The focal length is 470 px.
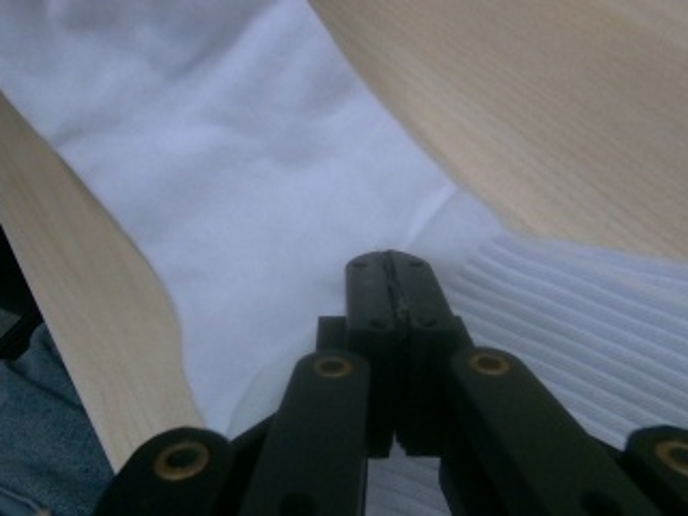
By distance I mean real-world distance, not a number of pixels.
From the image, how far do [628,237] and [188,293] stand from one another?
12.0cm

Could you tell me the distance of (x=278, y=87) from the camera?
0.15 metres

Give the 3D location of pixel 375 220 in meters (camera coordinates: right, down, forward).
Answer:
(0.009, -0.010, 0.129)

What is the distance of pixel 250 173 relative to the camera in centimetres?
14.4

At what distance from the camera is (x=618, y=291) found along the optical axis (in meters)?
0.11

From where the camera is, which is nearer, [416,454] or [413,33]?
[416,454]

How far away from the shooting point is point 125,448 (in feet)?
0.43

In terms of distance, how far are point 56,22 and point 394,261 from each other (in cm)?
16.9

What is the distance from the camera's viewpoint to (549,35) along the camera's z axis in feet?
0.44

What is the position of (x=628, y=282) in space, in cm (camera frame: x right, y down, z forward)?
(6.6, 0.6, 10.9)

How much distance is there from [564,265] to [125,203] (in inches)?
5.28

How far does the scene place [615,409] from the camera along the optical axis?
10.2cm

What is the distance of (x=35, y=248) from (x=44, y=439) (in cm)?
8.9

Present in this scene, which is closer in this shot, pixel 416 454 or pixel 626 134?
pixel 416 454

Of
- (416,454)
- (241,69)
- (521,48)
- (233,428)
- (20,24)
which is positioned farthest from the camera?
(20,24)

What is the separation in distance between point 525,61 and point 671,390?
0.303 feet

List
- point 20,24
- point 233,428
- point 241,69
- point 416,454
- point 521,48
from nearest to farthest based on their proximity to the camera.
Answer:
point 416,454, point 233,428, point 521,48, point 241,69, point 20,24

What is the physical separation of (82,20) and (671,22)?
0.19 m

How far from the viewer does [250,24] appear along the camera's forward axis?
6.22 inches

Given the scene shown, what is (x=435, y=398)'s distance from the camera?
0.07 meters

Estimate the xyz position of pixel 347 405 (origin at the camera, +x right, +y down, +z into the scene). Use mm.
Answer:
(0, 19, 61)

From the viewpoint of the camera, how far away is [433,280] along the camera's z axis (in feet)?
0.29
